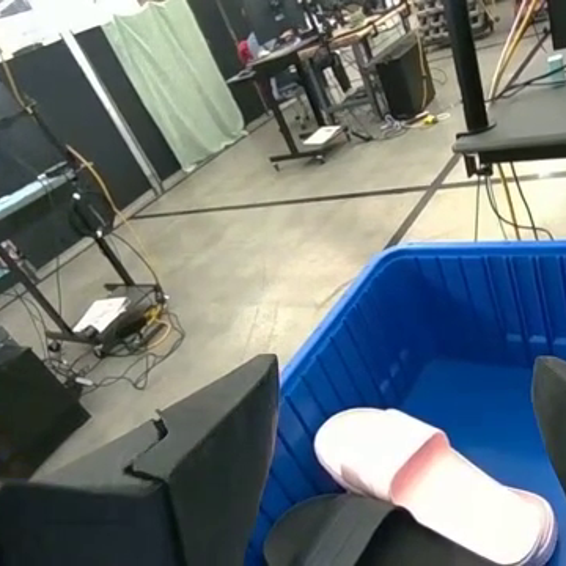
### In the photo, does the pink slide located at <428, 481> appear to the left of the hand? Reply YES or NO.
NO

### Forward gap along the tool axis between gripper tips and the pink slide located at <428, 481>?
roughly 32.3 cm

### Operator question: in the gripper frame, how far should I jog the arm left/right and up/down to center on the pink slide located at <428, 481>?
right: 5.7 cm, then down: 30.7 cm

